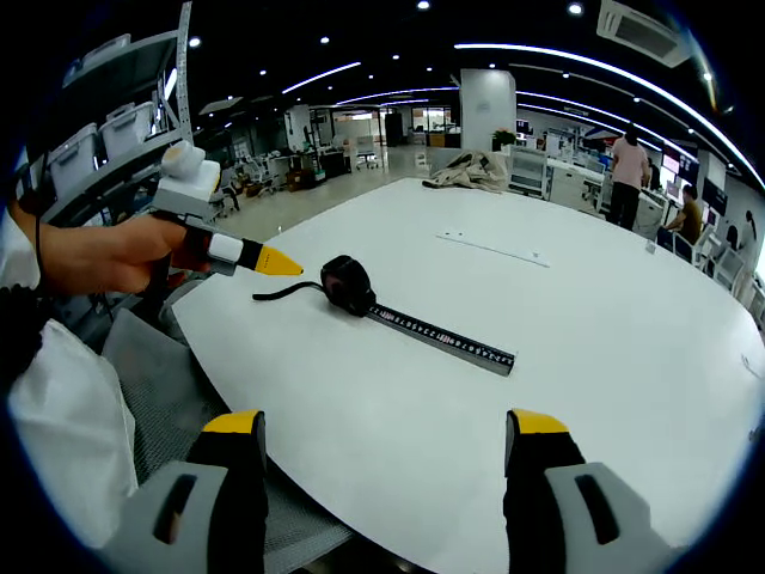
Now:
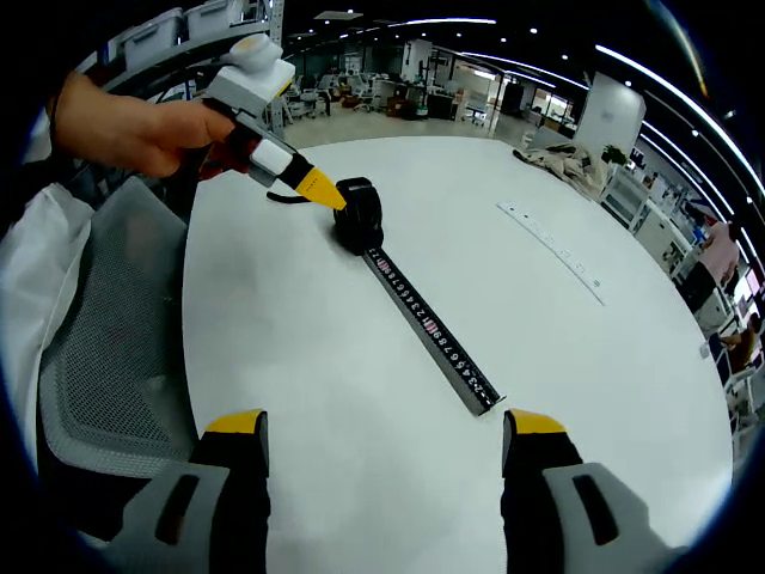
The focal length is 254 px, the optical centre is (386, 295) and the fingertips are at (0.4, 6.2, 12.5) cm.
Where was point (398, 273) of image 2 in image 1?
[401, 315]
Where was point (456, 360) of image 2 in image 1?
[473, 350]
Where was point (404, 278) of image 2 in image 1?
[407, 316]
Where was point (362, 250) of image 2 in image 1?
[364, 311]
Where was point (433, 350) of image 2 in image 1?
[454, 352]
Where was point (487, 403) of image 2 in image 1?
[509, 363]
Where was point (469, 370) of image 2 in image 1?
[485, 351]
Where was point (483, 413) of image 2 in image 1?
[509, 372]
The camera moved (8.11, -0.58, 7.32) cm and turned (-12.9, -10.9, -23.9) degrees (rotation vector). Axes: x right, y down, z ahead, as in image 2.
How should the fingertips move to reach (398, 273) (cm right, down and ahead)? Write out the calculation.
Same point in image 1: (401, 315)
Lens distortion: small
With the camera's turn undone = (401, 315) rotated by (12.9, 10.9, 23.9) degrees = (452, 274)
Disparity in x = 452 - 398 = 54 px
Pixels from centre = 452 - 386 = 66 px
Depth = (focal length * move right - pixels from centre * move ahead) / disparity = (254 * 8.11 - 66 * 7.32) / 54 = (2059.94 - 483.12) / 54 = 1576.82 / 54 = 29.2 cm
Right of the camera = (x - centre x) * depth / focal length = (398 - 386) * 29.2 / 254 = 1.4 cm
Down from the camera = (y - centre y) * depth / focal length = (273 - 295) * 29.2 / 254 = -2.5 cm
From the fingertips = (right, down, depth) - fingertips = (1.4, -2.5, 29.2) - (0.4, 6.2, 12.5) = (1.0, -8.7, 16.7) cm
Is that point where the fingertips would close? no
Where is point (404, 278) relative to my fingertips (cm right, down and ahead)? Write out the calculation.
Same point in image 1: (407, 316)
Lens distortion: small
With the camera's turn undone = (407, 316) rotated by (12.9, 10.9, 23.9) degrees = (457, 277)
Disparity in x = 457 - 404 = 53 px
Pixels from centre = 457 - 386 = 71 px
Depth = (focal length * move right - pixels from centre * move ahead) / disparity = (254 * 8.11 - 71 * 7.32) / 53 = (2059.94 - 519.72) / 53 = 1540.22 / 53 = 29.1 cm
Right of the camera ≈ 2.0 cm
Down from the camera ≈ -2.1 cm
From the fingertips = (right, down, depth) - fingertips = (2.0, -2.1, 29.1) - (0.4, 6.2, 12.5) = (1.6, -8.3, 16.6) cm
Is that point where the fingertips would close? no
